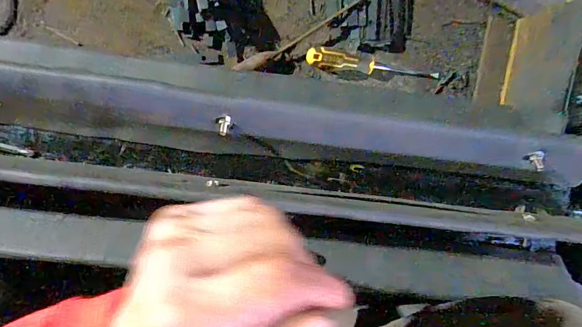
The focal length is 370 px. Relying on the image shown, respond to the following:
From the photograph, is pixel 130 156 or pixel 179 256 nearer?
pixel 179 256

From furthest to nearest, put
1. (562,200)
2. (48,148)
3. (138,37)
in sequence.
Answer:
(138,37) > (562,200) > (48,148)

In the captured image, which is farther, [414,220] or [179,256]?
[414,220]

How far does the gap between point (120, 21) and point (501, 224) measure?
0.603 m

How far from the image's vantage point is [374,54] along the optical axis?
62.3 cm

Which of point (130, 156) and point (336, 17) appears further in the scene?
point (336, 17)

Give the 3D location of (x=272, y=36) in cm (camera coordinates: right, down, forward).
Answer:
(-3.0, -20.3, 61.1)

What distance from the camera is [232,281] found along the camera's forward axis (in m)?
0.133

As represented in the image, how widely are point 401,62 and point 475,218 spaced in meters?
0.315

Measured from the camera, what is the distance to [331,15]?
0.611 meters

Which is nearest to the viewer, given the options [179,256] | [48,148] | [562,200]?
[179,256]

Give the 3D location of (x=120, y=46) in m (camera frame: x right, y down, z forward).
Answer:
(-0.278, -0.188, 0.602)

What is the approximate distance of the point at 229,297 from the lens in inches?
5.18

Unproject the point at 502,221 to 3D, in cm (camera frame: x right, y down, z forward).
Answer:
(22.0, 6.2, 40.4)

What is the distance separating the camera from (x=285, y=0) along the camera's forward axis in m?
0.614

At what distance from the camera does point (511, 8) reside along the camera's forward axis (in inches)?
25.38

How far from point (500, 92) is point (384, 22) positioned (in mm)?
225

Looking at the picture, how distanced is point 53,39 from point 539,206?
0.699 m

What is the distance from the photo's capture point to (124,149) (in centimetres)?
35.6

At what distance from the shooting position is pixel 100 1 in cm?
58.4

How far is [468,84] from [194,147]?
0.501 m

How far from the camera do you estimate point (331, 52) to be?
59.7 centimetres

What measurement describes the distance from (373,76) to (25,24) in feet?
1.831
